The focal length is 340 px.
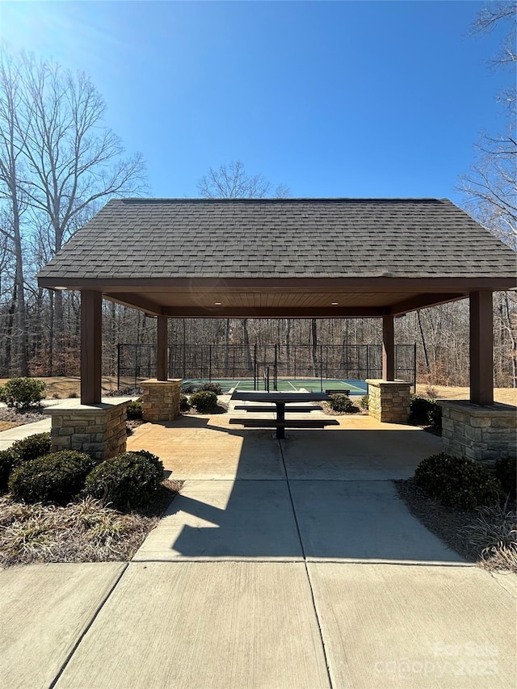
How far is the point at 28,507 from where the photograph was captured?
3.71 metres

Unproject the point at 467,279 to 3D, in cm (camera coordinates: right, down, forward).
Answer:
(299, -93, 490)

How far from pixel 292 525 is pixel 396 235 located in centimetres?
505

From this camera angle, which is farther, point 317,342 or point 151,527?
point 317,342

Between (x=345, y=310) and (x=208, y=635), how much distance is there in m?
8.00

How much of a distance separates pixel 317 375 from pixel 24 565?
21.0m

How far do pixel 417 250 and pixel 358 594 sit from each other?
16.2ft

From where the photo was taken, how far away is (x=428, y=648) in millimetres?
2061

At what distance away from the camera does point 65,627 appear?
2.25 metres

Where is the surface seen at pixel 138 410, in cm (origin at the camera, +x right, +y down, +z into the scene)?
(-305, 169, 870)

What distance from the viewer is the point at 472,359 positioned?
17.1 ft

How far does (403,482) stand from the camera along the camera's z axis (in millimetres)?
4695

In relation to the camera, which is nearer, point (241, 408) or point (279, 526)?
point (279, 526)

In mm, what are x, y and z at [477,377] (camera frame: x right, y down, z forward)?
(3219, 488, 5039)

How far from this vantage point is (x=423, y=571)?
9.27ft

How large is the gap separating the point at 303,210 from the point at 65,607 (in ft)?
23.5

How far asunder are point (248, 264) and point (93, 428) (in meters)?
3.23

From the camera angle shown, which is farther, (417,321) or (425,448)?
(417,321)

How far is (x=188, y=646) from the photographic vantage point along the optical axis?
6.83 feet

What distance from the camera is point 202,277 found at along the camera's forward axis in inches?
193

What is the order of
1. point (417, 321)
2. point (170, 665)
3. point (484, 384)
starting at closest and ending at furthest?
point (170, 665), point (484, 384), point (417, 321)

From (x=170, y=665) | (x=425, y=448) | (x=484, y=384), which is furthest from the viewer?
(x=425, y=448)

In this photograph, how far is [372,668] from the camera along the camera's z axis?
1932 mm
